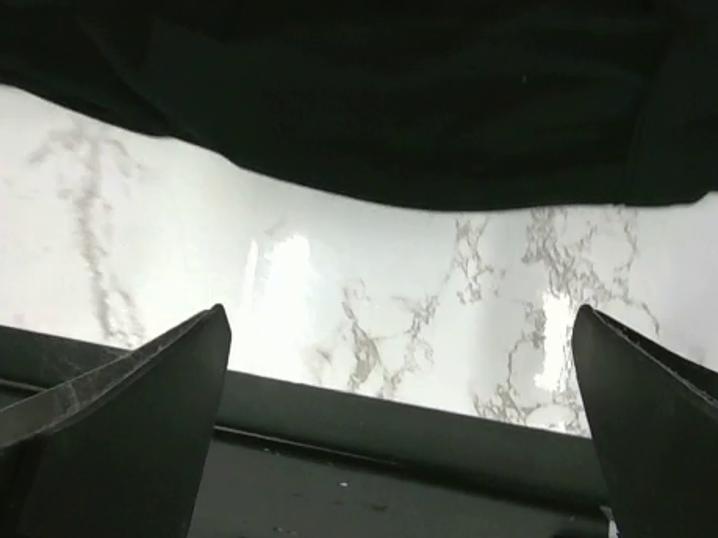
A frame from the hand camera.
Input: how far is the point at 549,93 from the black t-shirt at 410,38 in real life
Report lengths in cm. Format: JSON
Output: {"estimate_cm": 6.9}
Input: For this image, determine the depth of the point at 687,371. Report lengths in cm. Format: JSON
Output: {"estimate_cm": 9.9}
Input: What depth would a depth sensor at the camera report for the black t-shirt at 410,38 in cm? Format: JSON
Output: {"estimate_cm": 27.3}
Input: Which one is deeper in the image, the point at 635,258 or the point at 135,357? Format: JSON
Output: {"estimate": "point at 635,258"}
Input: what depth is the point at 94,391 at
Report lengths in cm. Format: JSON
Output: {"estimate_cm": 9.9}
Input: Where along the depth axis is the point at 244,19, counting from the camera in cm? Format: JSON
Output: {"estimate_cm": 30.9}
